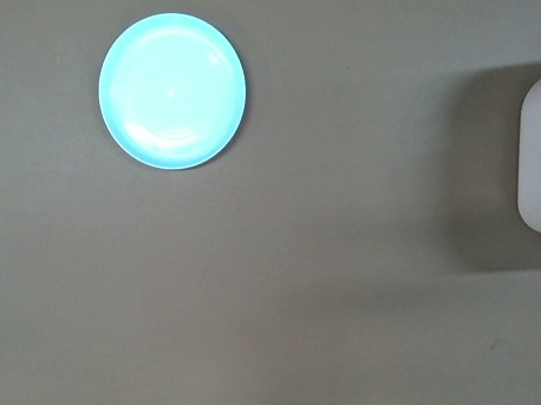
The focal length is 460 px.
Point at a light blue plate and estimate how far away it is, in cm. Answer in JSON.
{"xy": [171, 76], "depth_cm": 57.6}
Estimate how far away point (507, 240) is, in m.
0.600
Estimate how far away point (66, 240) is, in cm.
63.2
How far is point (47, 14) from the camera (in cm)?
57.4
